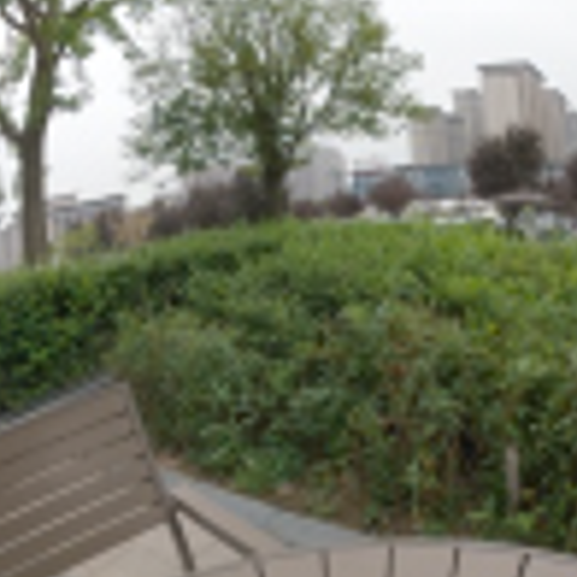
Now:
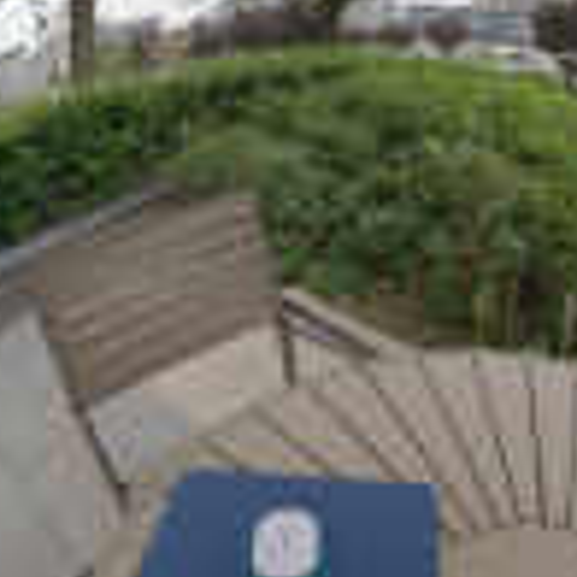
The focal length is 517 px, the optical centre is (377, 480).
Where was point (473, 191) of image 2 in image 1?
[397, 355]
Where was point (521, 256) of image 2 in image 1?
[451, 415]
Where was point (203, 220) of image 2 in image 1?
[81, 416]
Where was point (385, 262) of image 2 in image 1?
[323, 442]
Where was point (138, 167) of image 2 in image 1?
[84, 356]
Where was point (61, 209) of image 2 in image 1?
[13, 397]
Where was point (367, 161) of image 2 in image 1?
[297, 338]
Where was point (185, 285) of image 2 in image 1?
[67, 487]
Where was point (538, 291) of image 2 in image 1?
[478, 449]
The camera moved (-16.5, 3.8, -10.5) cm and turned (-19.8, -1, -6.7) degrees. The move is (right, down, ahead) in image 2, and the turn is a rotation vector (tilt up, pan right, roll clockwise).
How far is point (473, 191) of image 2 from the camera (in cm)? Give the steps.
Same point in image 1: (397, 355)
Lens distortion: too large to triangulate
Estimated depth ≈ 169.5 cm
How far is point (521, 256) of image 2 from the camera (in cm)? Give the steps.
Same point in image 1: (451, 415)
Lens distortion: too large to triangulate
Estimated depth ≈ 167.2 cm
